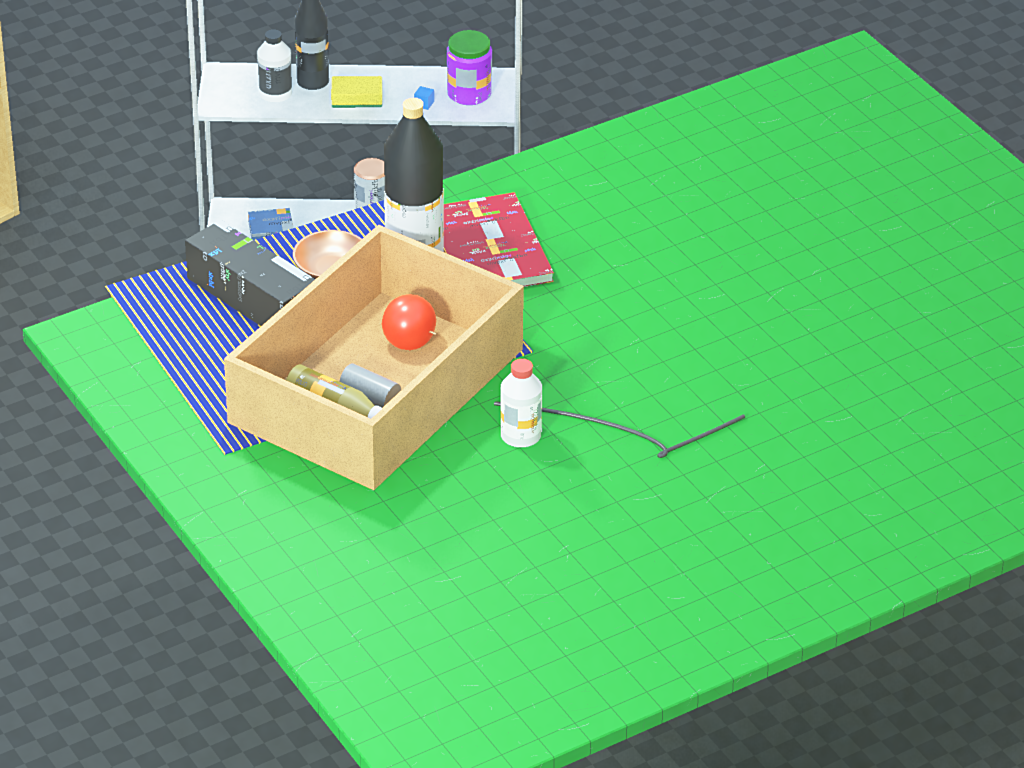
The z-distance from the camera to the bowl near (x=322, y=250) is 5.48 meters.
The depth of the book near (x=495, y=238) is 5.49 meters.
The estimated depth of the bottle near (x=521, y=406) from the camera is 5.10 meters.
distance from the bottle near (x=521, y=406) to the book near (x=495, y=238) is roughly 0.47 meters
The spot at pixel (x=371, y=451) has a depth from the camera of 5.02 meters.
In this photo, of the box near (x=242, y=272) and the spot at pixel (x=493, y=151), the one closer to the camera is the box near (x=242, y=272).
From where the picture was taken, the spot at pixel (x=386, y=260) is about 5.36 meters away.
